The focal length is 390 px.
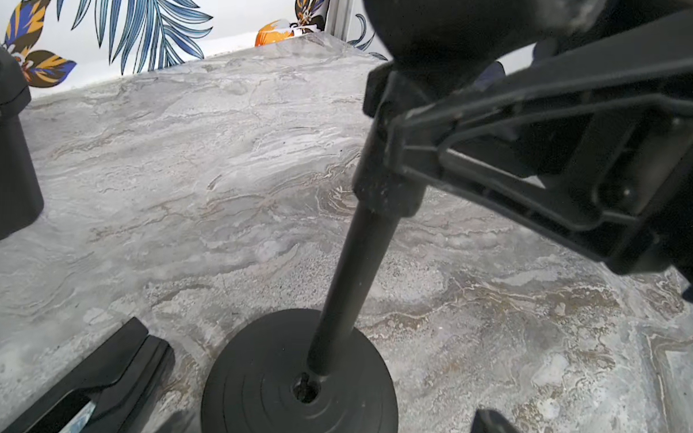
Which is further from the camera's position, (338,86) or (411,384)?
(338,86)

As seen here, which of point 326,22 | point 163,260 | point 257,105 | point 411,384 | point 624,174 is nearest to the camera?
point 624,174

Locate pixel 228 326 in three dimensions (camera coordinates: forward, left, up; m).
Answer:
(0.257, 0.079, -0.069)

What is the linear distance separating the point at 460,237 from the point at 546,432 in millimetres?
163

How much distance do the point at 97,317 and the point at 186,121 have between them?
9.16 inches

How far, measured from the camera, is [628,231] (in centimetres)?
11.7

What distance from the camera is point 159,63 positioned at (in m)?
0.516

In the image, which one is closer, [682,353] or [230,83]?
[682,353]

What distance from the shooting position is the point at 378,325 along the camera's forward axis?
280mm

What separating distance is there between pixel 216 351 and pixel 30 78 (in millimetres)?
373

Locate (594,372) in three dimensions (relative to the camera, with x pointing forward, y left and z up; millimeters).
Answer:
(289, -183, -108)

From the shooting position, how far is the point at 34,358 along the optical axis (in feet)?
0.715

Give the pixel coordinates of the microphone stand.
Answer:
(353,277)

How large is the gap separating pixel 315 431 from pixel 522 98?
0.187 meters

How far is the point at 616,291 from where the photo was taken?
0.353m

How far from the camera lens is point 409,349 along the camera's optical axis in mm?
272

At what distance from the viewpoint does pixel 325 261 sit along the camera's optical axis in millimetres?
313

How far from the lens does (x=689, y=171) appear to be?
10.4 centimetres
